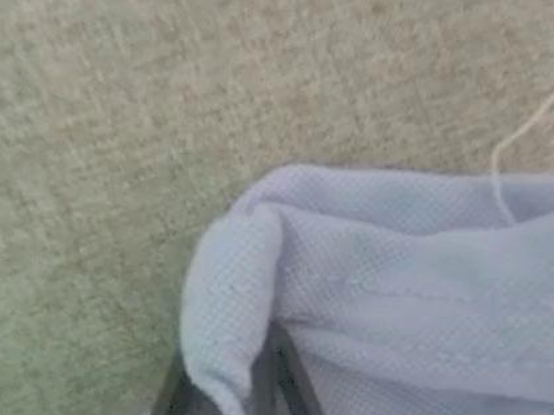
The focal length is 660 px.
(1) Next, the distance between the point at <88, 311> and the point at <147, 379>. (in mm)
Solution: approx. 13mm
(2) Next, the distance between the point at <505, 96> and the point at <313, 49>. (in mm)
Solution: approx. 33mm
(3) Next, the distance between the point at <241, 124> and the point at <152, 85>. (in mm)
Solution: approx. 15mm
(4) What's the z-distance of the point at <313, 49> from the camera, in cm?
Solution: approx. 10.5cm
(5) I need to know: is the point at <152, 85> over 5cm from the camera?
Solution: yes
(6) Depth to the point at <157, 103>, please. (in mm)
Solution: approx. 100mm
